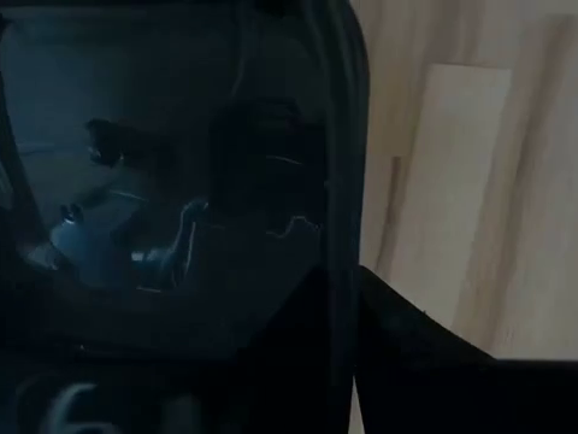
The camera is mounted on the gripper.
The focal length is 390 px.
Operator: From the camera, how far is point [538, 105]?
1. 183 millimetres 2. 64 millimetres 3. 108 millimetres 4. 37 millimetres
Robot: 1. 183 millimetres
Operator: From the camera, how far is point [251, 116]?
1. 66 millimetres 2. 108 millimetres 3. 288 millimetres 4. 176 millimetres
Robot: 4. 176 millimetres
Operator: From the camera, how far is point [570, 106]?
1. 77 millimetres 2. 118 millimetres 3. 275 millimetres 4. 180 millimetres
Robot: 4. 180 millimetres
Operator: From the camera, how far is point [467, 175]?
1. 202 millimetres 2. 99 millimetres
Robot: 1. 202 millimetres
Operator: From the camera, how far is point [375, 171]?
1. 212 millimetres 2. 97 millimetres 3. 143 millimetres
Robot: 1. 212 millimetres
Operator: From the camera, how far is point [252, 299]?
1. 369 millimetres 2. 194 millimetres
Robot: 2. 194 millimetres
